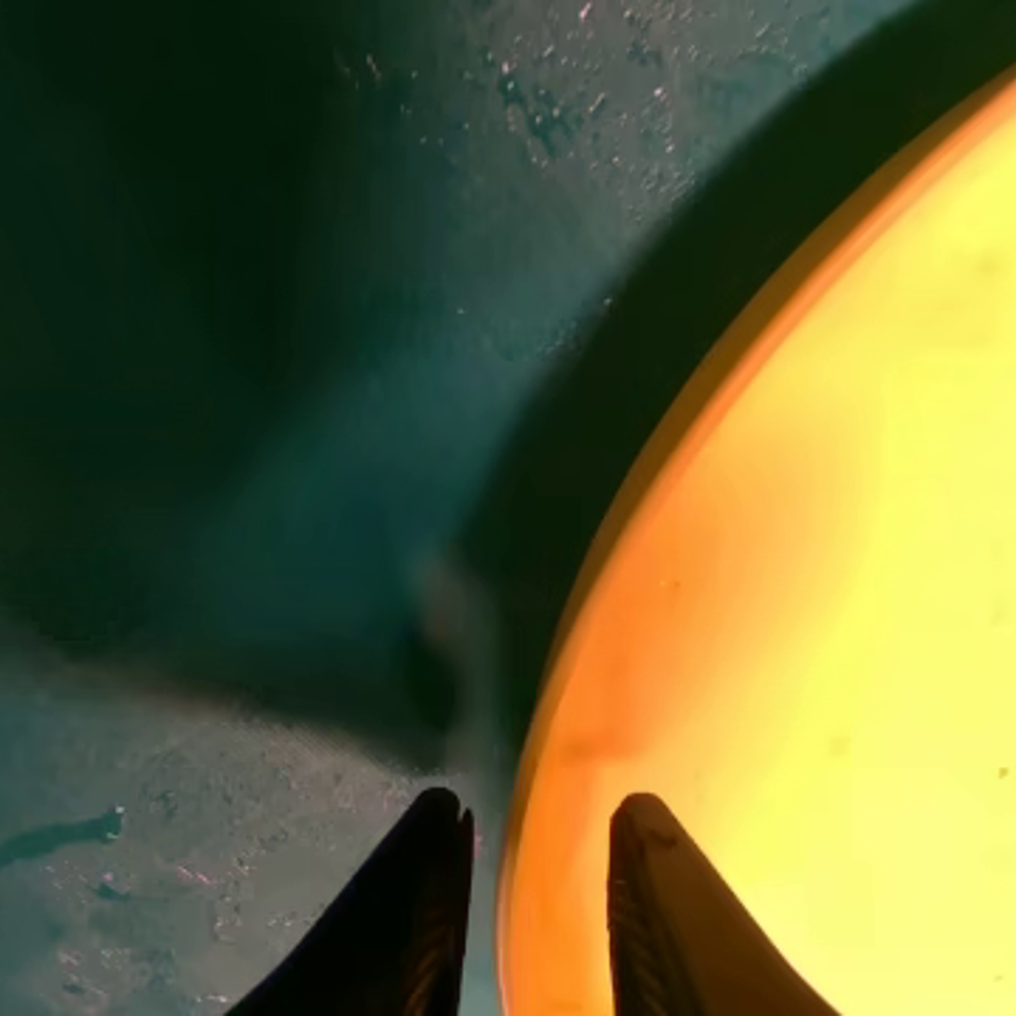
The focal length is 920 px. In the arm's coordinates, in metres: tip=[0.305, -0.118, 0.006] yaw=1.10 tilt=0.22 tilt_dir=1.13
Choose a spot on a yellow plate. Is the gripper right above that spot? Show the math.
Yellow plate: at (997, 653)
Spot straight below the gripper: (516, 784)
Error right in the image ≈ 0.059 m
Error up in the image ≈ 0.008 m
Image right, in the arm's axes = (cos(yaw), sin(yaw)) = (cos(1.10), sin(1.10)) = (0.454, 0.891)
Image up, in the arm's axes = (-sin(yaw), cos(yaw)) = (-0.891, 0.454)
Move = error right × image right + error up × image up = 0.059 × (0.454, 0.891) + 0.008 × (-0.891, 0.454) = (0.020, 0.056) m
New position = tip + move = (0.305, -0.118) + (0.020, 0.056) = (0.325, -0.062) m
Distance to move = √(0.020² + 0.056²) = 0.059 m
Lined up (within 0.02 m)? 0.059 ≥ 0.02, so no
